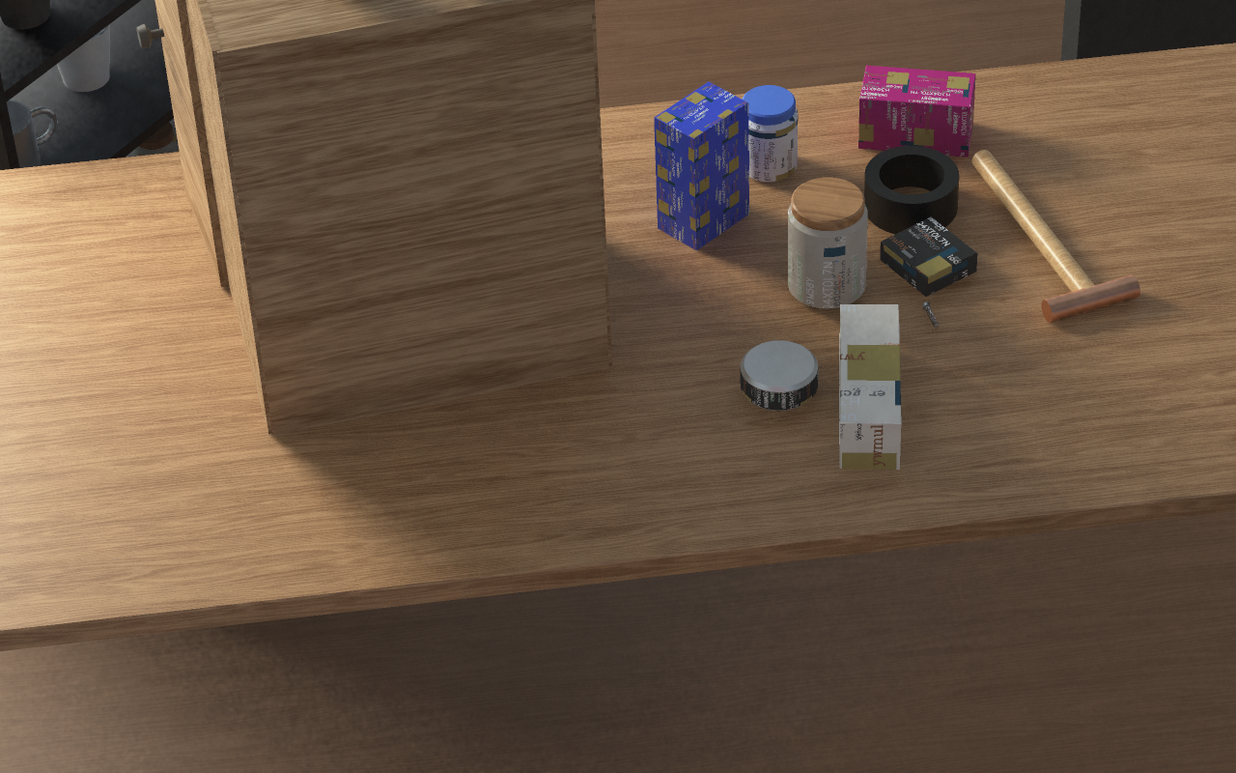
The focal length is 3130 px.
The range offset of the spot at x=1224, y=610 beyond the box near x=916, y=109 is 2.0 feet.
The range offset of the spot at x=1138, y=626 beyond the jar near x=772, y=132 is 2.1 feet.
The range offset of the spot at x=673, y=88 beyond the spot at x=443, y=206 is 6.6 feet.
Going straight from the jar near x=772, y=132 to the box near x=916, y=109 covers 0.6 feet.
The spot at x=673, y=88 and the can near x=778, y=375 sit about 6.3 feet from each other.
